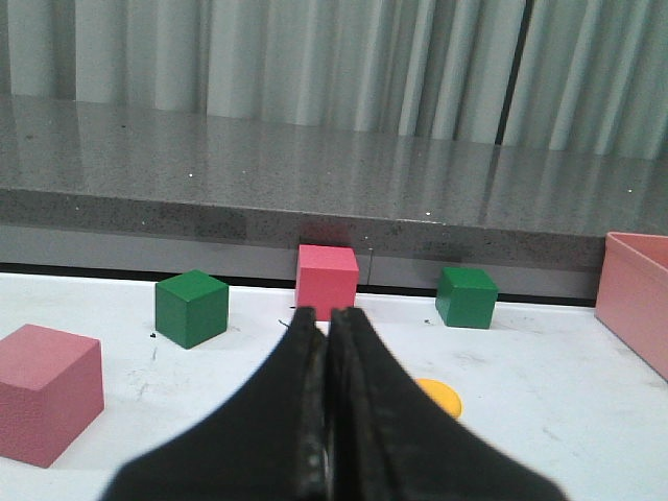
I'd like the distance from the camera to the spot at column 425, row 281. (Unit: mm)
612 millimeters
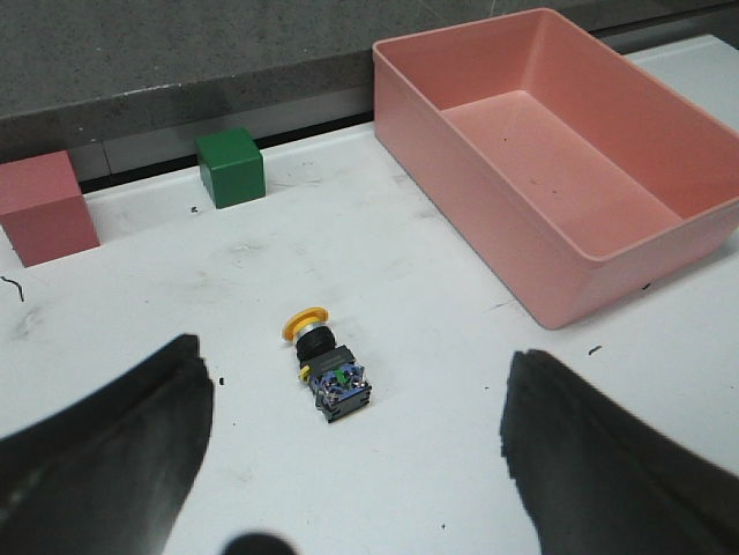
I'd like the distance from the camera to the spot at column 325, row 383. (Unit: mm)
385 millimeters
